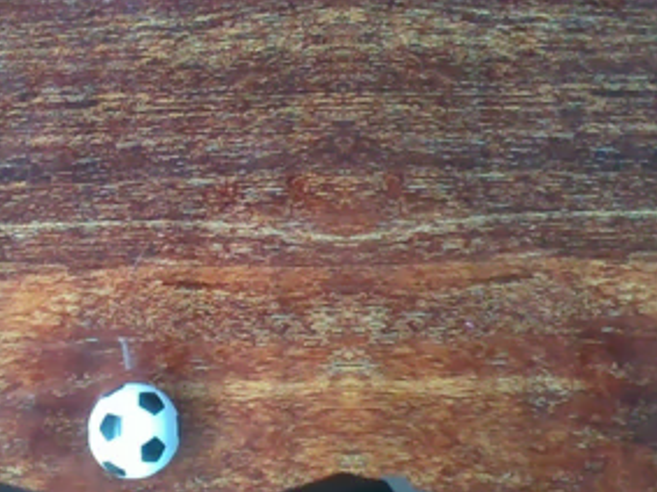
What distance separates the soccer ball from the camera? (Unit: metres) A rough figure will do.
Answer:
Roughly 0.39 metres
the soccer ball how wide
(Unit: metres) A rough figure will do.
Answer:
Roughly 0.03 metres
